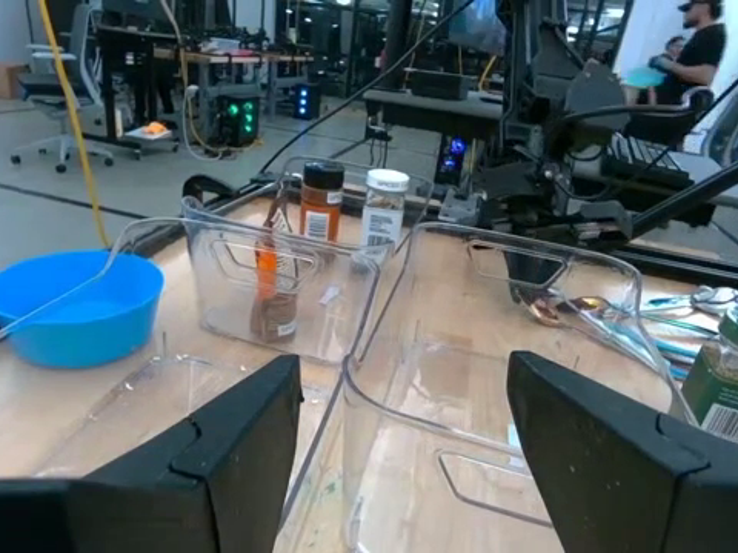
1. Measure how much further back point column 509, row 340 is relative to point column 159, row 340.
About 7.9 cm.
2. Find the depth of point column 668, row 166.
About 83.8 cm.
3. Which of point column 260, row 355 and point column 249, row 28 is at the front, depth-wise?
Point column 260, row 355.
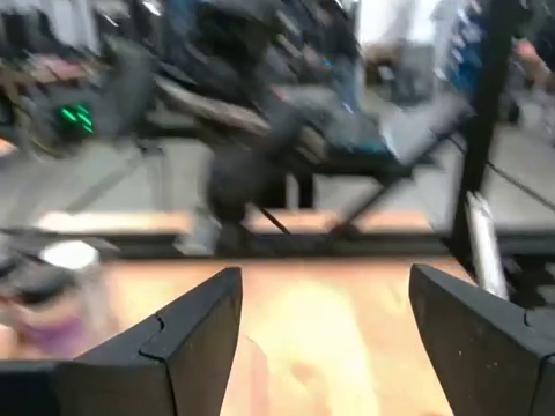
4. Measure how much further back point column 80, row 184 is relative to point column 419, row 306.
About 308.4 cm.
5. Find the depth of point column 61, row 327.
About 36.3 cm.
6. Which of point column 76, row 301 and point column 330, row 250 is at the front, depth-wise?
Point column 76, row 301.
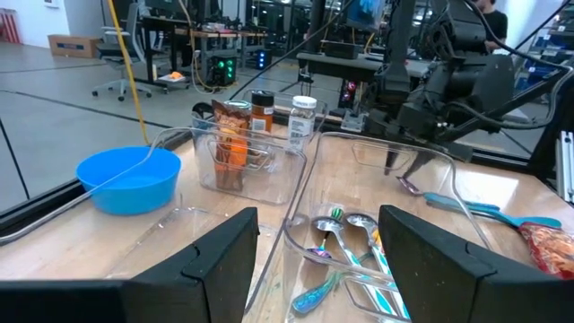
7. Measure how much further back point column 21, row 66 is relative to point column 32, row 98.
About 54.9 cm.
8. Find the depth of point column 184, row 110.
About 293.3 cm.
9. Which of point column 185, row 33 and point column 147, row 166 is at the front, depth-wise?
Point column 147, row 166.
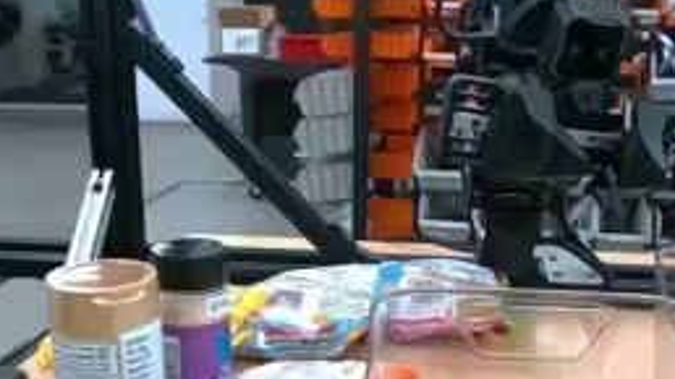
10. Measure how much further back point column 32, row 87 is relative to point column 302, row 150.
About 234.7 cm.
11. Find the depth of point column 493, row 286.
About 70.9 cm.
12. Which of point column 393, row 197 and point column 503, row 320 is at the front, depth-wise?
Point column 503, row 320.
